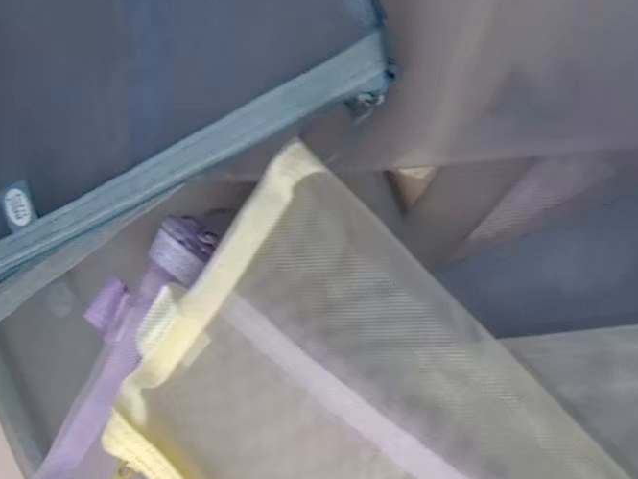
* **depth reading for the point at (486, 412) (centimetres):** 17.3
* **camera depth of the point at (415, 346) (centimetres):** 18.5
* **the point at (142, 111) z-depth (centimetres):** 26.6
* **Euclidean the point at (486, 412)–the point at (0, 223) (centimetres):** 24.3
* **dist the point at (561, 223) to the point at (415, 346) (centimetres):** 5.3
* **nearer item, the point at (317, 4) vs the point at (600, 283):** point at (600, 283)
* **more remote of the point at (561, 223) and the point at (0, 223):** point at (0, 223)
